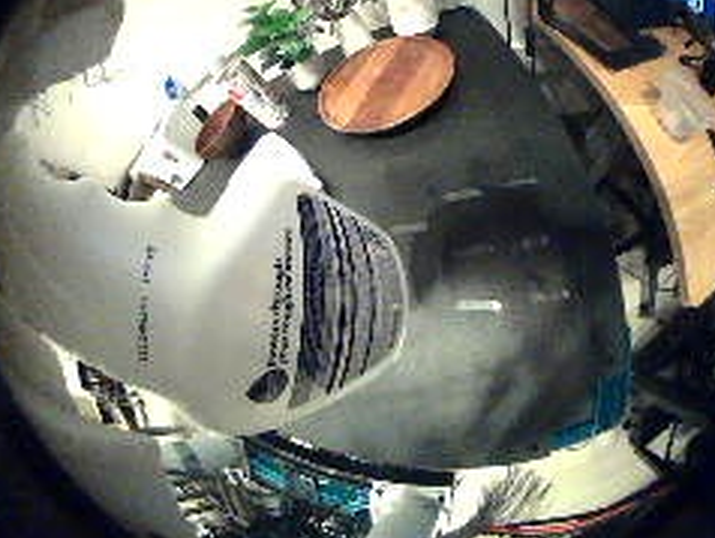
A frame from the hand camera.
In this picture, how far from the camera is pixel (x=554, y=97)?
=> It's 18.6 inches away.
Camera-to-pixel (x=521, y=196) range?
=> 8.7 inches from the camera.
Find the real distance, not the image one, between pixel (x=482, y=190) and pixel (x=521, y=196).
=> It's about 2.0 inches.
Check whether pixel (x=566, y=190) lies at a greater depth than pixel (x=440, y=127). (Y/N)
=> N.
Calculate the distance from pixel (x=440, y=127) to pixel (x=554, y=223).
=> I get 8.3 inches.
